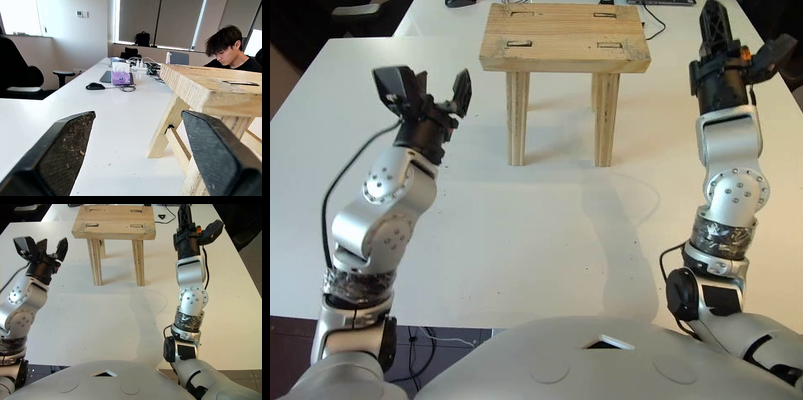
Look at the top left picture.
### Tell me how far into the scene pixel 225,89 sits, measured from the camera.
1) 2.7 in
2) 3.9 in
2

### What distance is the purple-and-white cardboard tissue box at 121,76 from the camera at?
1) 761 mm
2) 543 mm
1

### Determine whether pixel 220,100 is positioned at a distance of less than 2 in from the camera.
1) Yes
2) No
2

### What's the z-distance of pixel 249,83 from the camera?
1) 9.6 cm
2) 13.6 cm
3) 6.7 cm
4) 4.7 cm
2

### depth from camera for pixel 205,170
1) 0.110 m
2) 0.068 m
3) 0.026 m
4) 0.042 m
2

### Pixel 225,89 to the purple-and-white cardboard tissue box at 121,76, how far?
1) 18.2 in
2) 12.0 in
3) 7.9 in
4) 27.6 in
4

